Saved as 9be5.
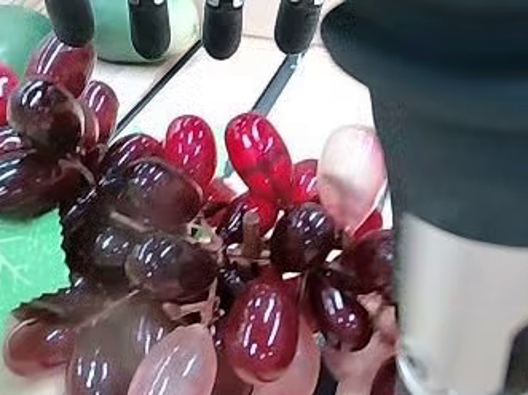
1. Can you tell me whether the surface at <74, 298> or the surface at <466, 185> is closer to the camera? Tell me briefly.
The surface at <466, 185> is the nearer one.
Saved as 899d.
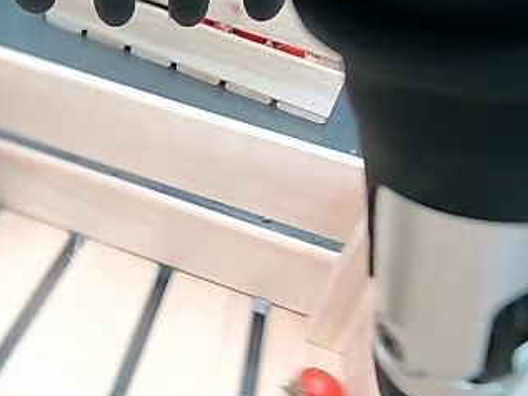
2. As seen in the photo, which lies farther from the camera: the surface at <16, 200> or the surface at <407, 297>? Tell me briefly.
The surface at <16, 200>, by depth.
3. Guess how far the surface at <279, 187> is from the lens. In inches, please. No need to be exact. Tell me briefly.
Around 13 inches.
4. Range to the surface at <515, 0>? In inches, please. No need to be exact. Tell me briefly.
About 2 inches.
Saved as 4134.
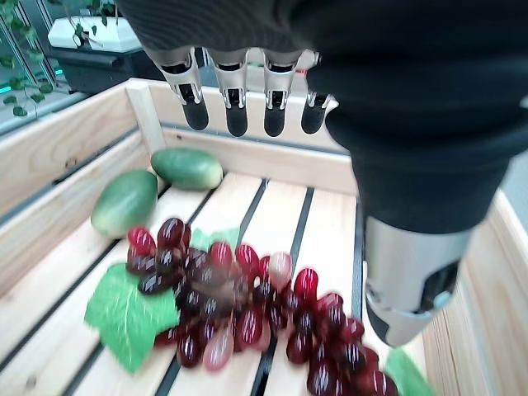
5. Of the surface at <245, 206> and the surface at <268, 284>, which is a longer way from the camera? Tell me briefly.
I'd go with the surface at <245, 206>.
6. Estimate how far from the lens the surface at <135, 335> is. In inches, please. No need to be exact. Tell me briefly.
About 8 inches from the camera.
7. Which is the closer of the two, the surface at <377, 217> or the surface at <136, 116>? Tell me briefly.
Pretty sure it's the surface at <377, 217>.
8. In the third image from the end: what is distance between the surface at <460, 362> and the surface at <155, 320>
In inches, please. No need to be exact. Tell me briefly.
Around 4 inches.
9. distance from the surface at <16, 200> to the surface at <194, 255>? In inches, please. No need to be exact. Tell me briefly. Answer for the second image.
I'd say 6 inches.
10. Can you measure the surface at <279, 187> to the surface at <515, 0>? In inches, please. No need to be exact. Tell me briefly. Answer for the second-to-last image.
~11 inches
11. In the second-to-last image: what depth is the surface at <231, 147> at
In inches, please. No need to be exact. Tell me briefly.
Close to 13 inches.
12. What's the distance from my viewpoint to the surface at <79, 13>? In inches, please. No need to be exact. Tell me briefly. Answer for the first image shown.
About 6 inches.
